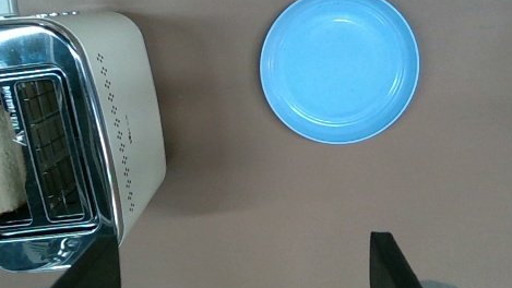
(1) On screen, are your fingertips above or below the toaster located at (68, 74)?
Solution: below
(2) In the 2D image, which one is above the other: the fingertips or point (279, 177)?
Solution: point (279, 177)
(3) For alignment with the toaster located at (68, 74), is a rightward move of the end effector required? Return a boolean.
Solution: false
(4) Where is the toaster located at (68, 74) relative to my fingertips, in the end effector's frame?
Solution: 6.8 in left, 2.0 in up and 8.5 in forward
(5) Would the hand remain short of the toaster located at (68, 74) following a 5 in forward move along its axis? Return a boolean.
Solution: true
